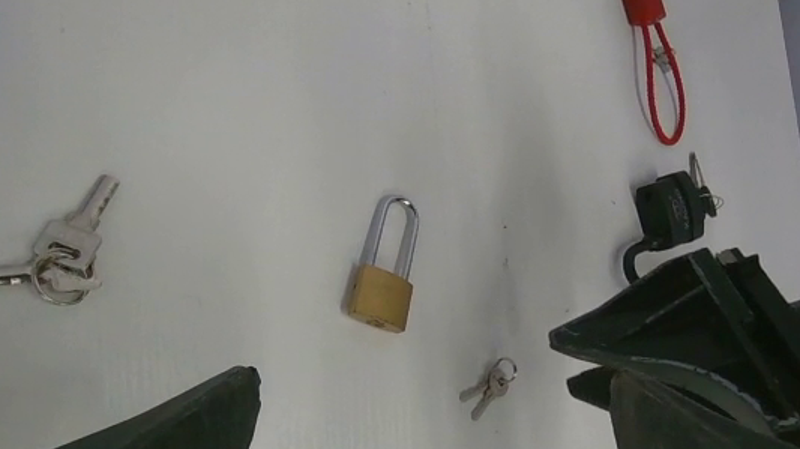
Right now, the padlock is 14 cm from the gripper tips.
Measured sideways from the fingers, the position of the key at x=74, y=233 is 13 cm left.
The fingertips would draw level with the key at x=74, y=233 after a forward move of 8 cm.
